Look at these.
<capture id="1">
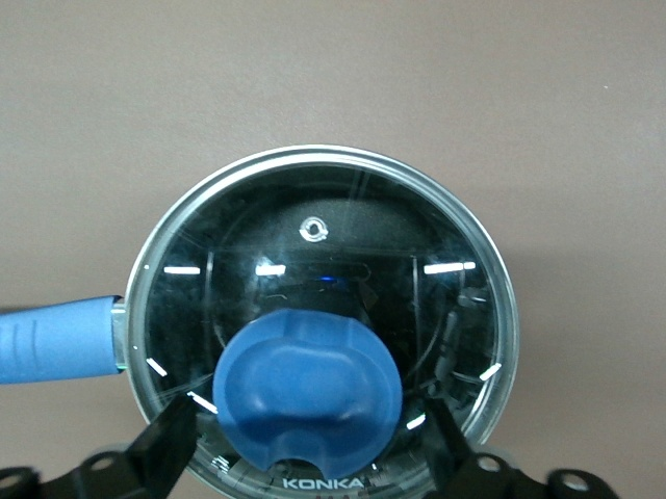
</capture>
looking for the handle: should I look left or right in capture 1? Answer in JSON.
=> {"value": "left"}
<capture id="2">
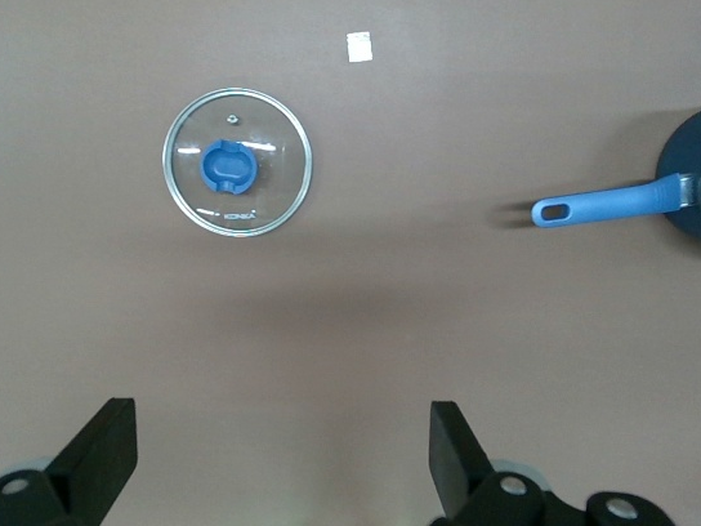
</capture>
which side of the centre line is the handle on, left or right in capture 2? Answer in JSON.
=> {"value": "right"}
